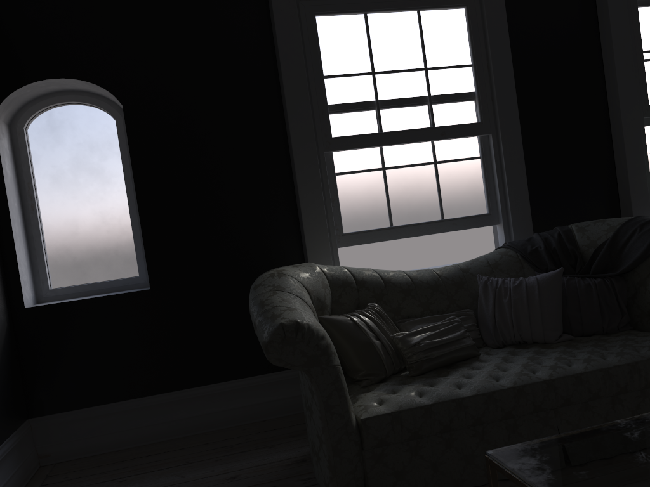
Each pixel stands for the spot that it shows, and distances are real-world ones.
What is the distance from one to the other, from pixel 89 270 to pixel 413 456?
111 inches

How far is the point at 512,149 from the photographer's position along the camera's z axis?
175 inches

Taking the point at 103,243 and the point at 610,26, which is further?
the point at 610,26

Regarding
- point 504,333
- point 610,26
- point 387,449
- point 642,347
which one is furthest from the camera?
point 610,26

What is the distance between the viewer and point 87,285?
420 centimetres

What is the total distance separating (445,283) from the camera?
379cm

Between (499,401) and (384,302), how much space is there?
3.50 ft

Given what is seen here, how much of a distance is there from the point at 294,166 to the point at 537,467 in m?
2.92

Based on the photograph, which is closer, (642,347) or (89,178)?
(642,347)

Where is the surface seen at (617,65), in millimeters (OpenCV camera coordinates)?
(2408, -1560, 4637)

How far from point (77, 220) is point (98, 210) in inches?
6.8

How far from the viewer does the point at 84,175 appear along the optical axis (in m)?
4.22

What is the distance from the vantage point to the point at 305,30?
411 cm

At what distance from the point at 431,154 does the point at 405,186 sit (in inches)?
13.3

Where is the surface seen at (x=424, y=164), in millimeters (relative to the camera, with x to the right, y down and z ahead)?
(777, -706, 4400)

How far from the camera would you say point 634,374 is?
2919 millimetres

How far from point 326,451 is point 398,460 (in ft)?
1.15

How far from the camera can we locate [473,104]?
14.5 feet

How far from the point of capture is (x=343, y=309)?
3.51 m

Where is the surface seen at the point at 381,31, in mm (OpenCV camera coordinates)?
(426, -1694, 4265)

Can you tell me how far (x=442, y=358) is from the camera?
3.18m

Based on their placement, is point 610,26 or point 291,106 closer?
point 291,106

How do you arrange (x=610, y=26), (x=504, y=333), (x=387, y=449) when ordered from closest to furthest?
(x=387, y=449) → (x=504, y=333) → (x=610, y=26)
